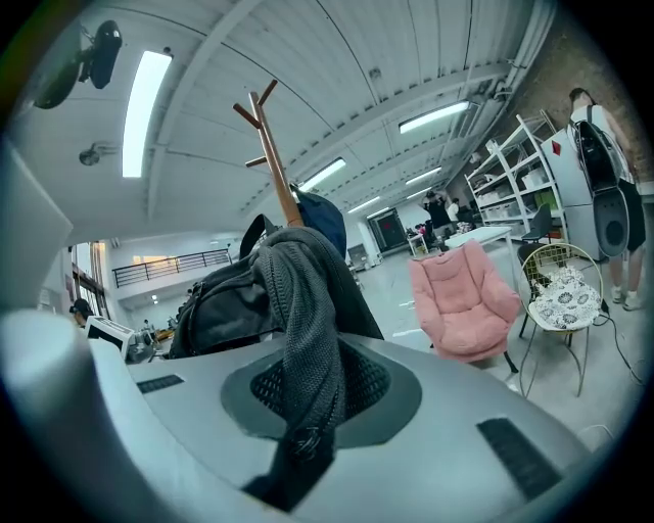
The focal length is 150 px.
### If I'm looking through this camera, how far away is the spot at (x=390, y=302)?
A) 1.44 meters B) 0.80 meters C) 0.45 meters D) 2.59 meters
D) 2.59 meters

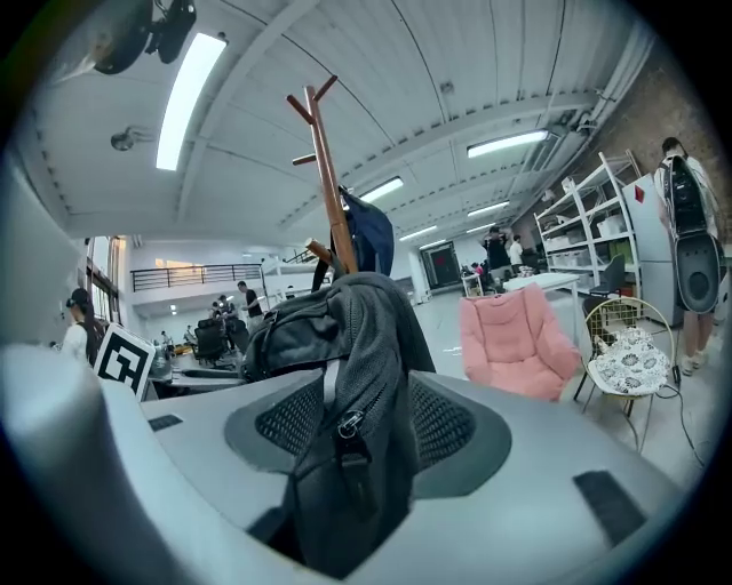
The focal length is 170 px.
### If I'm looking through this camera, how far away is the spot at (x=312, y=177)?
A) 8.66 meters B) 17.11 meters C) 4.39 meters D) 2.22 meters
D) 2.22 meters

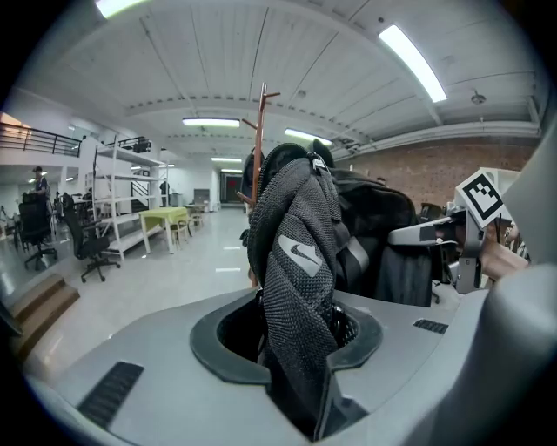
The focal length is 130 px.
### If I'm looking through this camera, how far away is the spot at (x=279, y=131)?
A) 1.99 meters B) 3.17 meters
B) 3.17 meters

